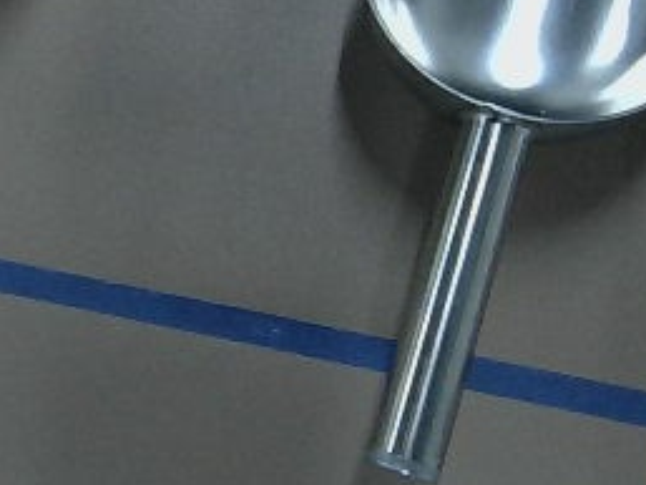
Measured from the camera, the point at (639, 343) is 34.6 cm away.
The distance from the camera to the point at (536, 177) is 35.0 cm.
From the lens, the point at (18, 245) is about 34.6 cm away.
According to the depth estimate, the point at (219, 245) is 34.7 cm from the camera.
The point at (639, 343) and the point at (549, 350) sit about 2.5 cm from each other.
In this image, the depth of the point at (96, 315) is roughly 34.5 cm.
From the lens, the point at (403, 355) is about 29.8 cm away.
